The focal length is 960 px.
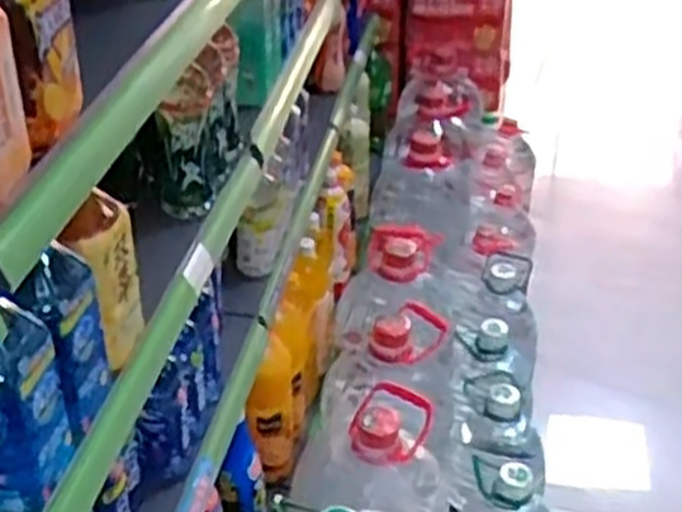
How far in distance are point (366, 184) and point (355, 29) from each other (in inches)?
13.12

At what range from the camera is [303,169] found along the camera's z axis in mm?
1689

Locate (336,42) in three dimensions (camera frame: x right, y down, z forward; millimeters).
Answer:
(-10, -431, 1959)

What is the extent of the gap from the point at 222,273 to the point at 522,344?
72.7 centimetres

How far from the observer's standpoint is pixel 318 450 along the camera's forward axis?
4.697 ft

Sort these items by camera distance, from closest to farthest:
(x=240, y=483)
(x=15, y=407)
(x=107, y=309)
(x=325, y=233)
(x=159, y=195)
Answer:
(x=15, y=407)
(x=107, y=309)
(x=159, y=195)
(x=240, y=483)
(x=325, y=233)

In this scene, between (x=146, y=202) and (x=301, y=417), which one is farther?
(x=301, y=417)

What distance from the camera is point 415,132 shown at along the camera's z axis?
2089 mm

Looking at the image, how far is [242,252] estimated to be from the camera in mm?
1467

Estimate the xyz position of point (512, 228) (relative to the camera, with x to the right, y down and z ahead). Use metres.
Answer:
(0.363, -0.058, 2.092)

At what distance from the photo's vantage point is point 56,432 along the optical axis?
0.76 meters

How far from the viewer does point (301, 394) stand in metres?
1.64

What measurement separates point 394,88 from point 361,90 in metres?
0.18

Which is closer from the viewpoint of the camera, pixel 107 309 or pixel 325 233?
pixel 107 309

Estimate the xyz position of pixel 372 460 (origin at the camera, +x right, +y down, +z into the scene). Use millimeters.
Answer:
(43, 288, 1359)

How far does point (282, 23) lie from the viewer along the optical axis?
1431 millimetres

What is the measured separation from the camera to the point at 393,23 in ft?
7.35

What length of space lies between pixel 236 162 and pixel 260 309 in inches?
11.55

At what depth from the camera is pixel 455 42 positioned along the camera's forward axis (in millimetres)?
2279

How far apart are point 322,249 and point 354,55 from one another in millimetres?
540

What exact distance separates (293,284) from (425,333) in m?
0.24

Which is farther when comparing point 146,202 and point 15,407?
point 146,202

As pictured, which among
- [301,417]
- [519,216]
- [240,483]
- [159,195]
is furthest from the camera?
[519,216]
